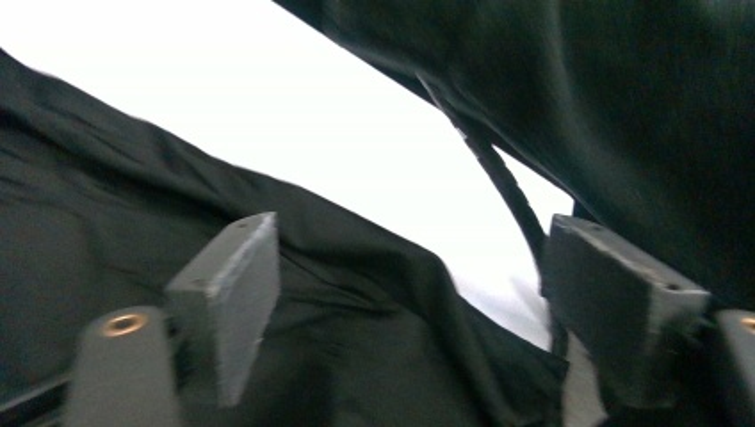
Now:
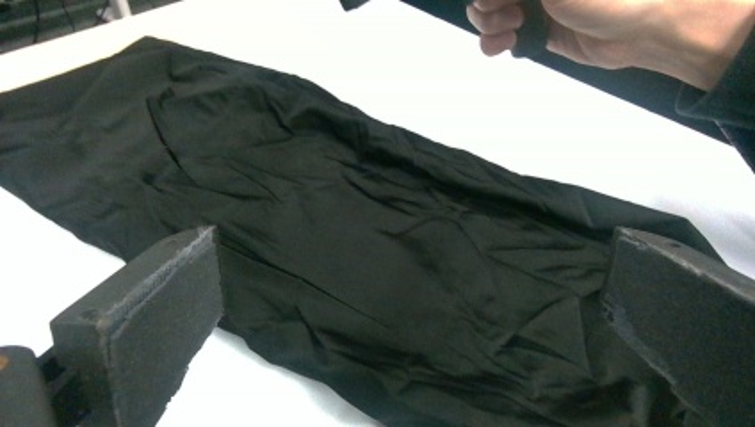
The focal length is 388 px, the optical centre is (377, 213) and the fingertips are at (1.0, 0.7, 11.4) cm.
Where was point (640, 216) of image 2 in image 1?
[369, 239]
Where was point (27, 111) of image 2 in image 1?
out of view
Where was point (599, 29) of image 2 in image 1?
out of view
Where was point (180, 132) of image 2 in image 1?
out of view
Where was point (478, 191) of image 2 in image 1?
[132, 175]
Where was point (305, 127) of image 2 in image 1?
out of view
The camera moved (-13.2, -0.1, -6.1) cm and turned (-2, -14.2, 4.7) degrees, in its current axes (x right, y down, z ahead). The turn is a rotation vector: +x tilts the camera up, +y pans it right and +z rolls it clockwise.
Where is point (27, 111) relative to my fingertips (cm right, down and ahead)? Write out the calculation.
Same point in image 1: out of view, so can't triangulate
Depth ≈ 23.3 cm
Right of the camera ≈ -21.3 cm
Down from the camera ≈ -6.2 cm
From the fingertips = (right, down, depth) − fingertips = (-21.3, -6.2, 23.3) − (1.0, 0.7, 11.4) = (-22.3, -6.9, 11.9) cm
Would the fingertips close on that exact spot? no
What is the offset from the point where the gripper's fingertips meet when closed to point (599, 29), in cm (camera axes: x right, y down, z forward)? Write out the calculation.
Same point in image 1: out of view, so can't triangulate
Depth ≈ 21.5 cm
Right of the camera ≈ 12.4 cm
Down from the camera ≈ -10.4 cm
From the fingertips = (right, down, depth) − fingertips = (12.4, -10.4, 21.5) − (1.0, 0.7, 11.4) = (11.4, -11.1, 10.1) cm
Would the fingertips close on that exact spot? no
